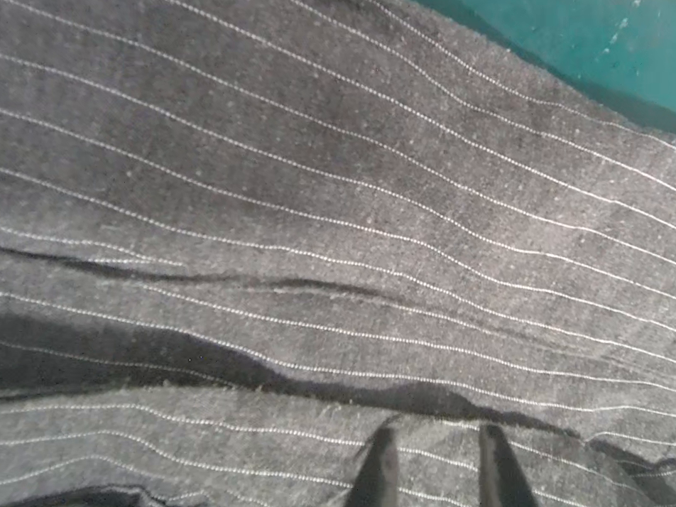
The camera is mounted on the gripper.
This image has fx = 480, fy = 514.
What's the camera's distance to the surface at <422, 11> (m)?
Answer:
roughly 0.127 m
What's the camera's distance to the surface at <632, 148> (m)?
Answer:
roughly 0.147 m
What's the camera's distance to the surface at <375, 197> (m)?
Answer:
roughly 0.145 m
What's the camera's distance to the surface at <140, 148> (m)?
Answer:
roughly 0.133 m
What's the camera's distance to the surface at <231, 354> (m)?
Answer:
roughly 0.157 m
What's the camera's distance to the surface at <554, 459> (m)?
Answer:
roughly 0.180 m
